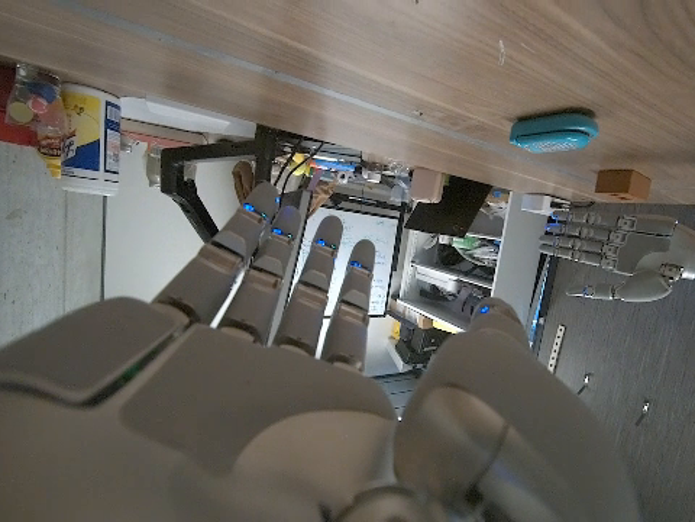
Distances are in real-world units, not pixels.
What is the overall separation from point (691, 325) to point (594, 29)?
2181mm

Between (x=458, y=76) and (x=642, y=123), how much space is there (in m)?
0.23

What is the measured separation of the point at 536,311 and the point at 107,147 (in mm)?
2557

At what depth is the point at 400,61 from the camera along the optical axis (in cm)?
31.0

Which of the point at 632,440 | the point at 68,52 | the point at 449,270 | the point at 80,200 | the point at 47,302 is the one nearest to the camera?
the point at 68,52

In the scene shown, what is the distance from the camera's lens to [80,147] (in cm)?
71.1

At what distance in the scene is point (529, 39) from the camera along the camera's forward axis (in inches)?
9.71

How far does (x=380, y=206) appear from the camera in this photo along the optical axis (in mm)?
2548

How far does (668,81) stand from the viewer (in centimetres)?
27.2

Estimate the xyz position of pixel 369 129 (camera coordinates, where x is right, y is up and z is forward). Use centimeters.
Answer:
(3.8, 20.2, 54.1)

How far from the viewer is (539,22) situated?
226mm

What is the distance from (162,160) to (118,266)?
179.5 cm

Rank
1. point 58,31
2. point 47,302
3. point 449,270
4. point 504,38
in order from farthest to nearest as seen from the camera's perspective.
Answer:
point 449,270, point 47,302, point 58,31, point 504,38

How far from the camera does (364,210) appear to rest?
2465mm

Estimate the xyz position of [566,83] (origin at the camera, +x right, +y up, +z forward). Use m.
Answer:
(0.206, 0.153, 0.300)

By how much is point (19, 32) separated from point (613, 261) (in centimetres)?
77.5

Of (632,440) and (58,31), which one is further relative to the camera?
(632,440)

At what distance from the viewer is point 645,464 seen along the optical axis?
1.73 meters

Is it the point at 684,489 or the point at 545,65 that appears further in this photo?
the point at 684,489

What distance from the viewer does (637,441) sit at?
1763mm

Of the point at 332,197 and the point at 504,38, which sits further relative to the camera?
the point at 332,197

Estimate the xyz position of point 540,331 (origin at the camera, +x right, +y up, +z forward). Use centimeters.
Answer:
(140.9, -47.4, 229.9)

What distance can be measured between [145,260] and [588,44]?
99.13 inches
